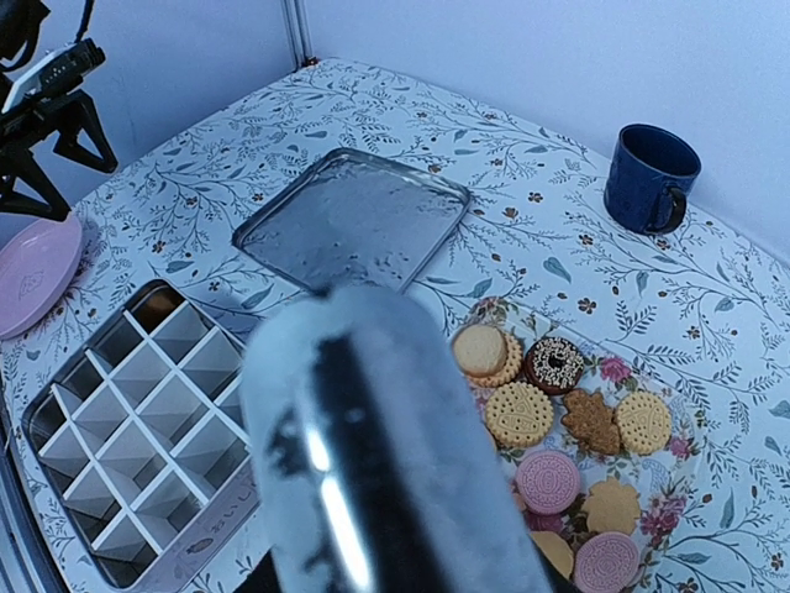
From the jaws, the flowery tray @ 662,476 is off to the right as seen in the photo.
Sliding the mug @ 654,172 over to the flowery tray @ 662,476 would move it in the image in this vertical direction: down.
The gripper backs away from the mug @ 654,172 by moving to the left.
